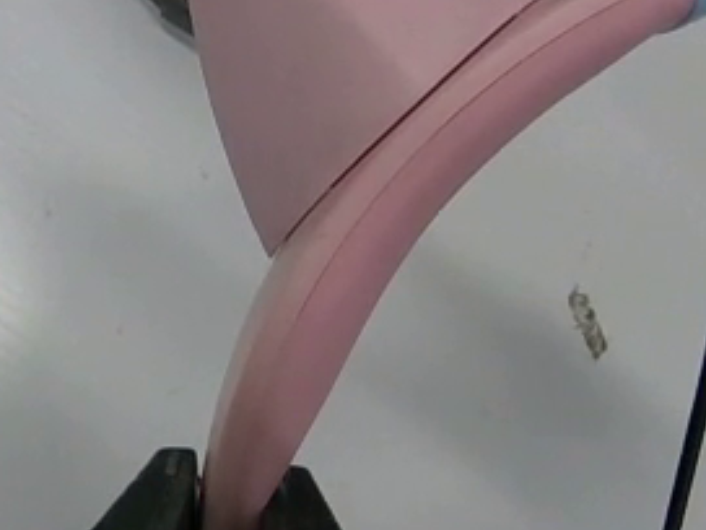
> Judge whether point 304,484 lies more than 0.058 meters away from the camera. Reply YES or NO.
YES
